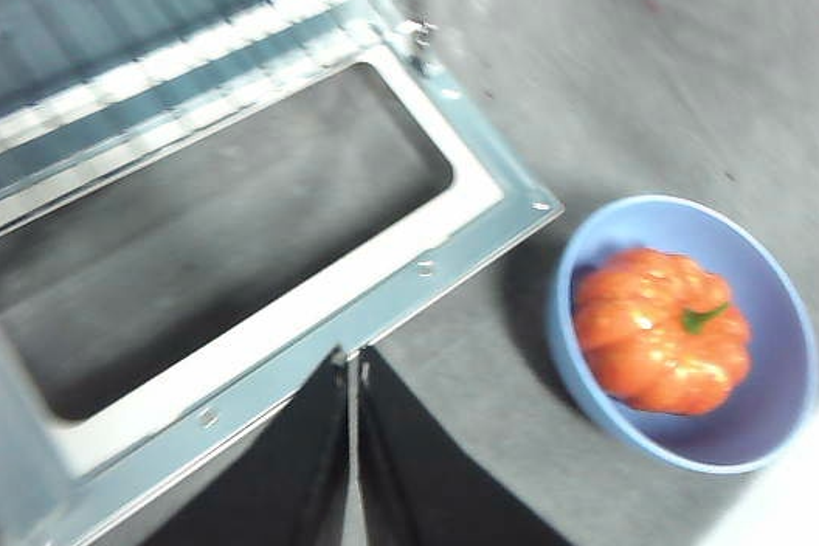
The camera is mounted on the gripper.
[request] Of the gripper's left or right sides in the wrist camera view, which one lacks the orange pumpkin?
[reply] Left.
[request] If you had to point to where the orange pumpkin isn't, would you point right or left of centre?
[reply] Left.
